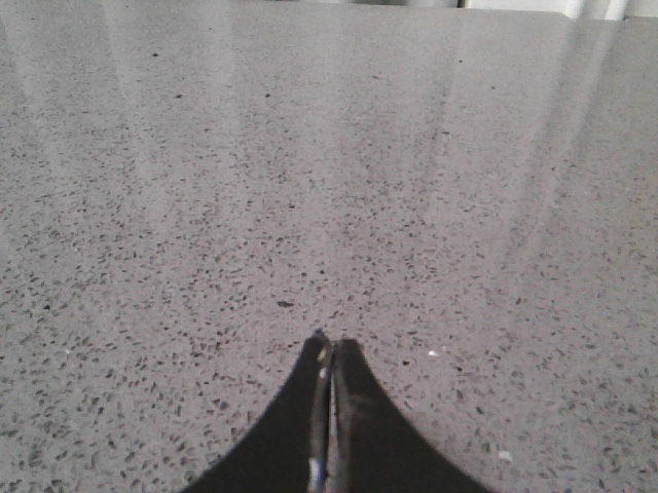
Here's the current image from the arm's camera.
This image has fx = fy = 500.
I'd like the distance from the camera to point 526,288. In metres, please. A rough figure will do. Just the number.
0.20

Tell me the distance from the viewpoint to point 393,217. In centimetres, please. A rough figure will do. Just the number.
24

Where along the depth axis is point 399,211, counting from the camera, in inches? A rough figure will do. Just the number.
10

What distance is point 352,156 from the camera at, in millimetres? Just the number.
286

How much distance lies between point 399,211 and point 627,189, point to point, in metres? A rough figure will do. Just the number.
0.13

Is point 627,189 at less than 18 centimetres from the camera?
no

